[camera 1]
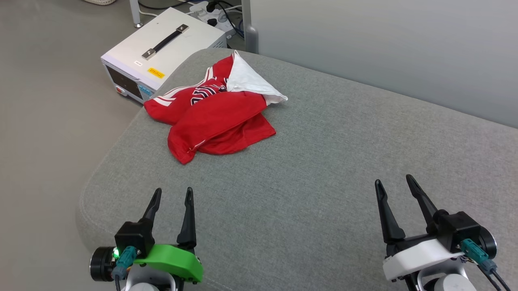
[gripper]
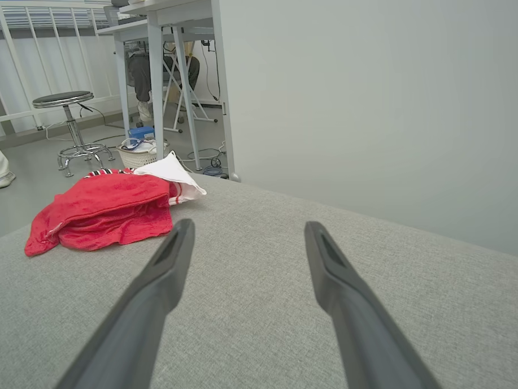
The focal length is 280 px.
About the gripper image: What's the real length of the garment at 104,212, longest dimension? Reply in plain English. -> Estimated 199 millimetres.
